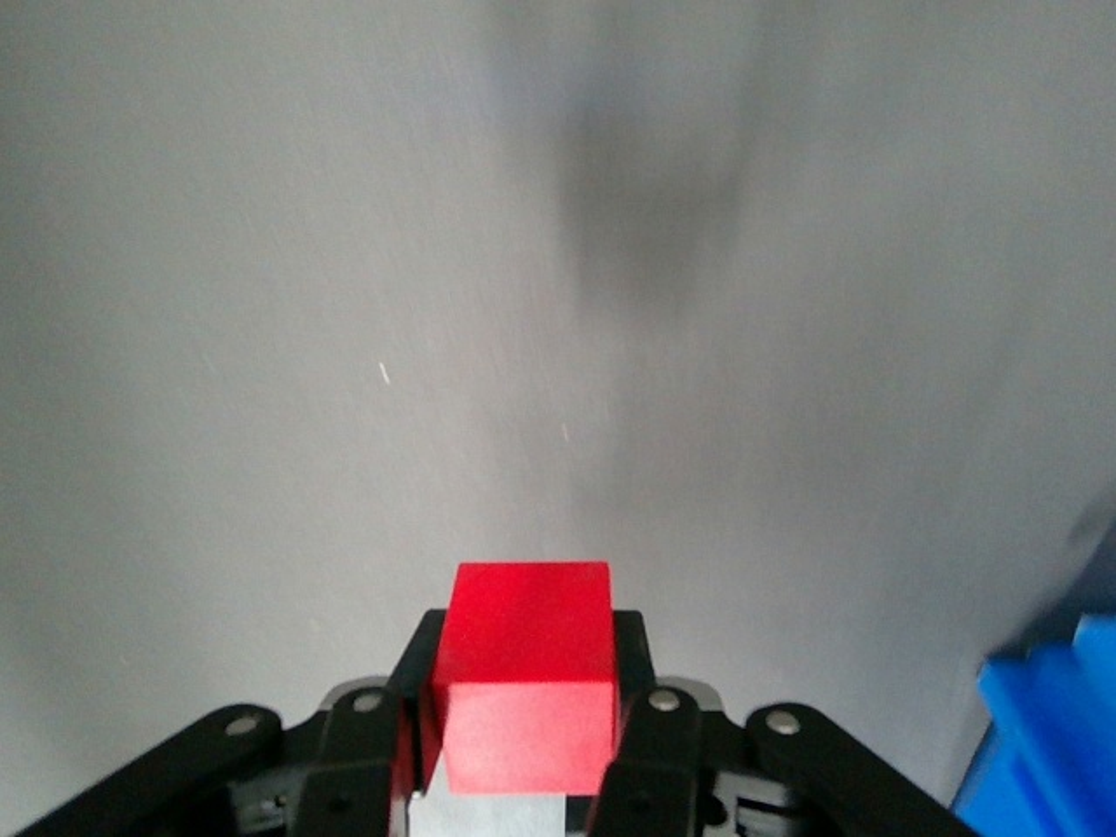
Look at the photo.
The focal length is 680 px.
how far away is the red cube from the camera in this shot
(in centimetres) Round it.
13
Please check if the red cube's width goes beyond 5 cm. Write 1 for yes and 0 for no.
0
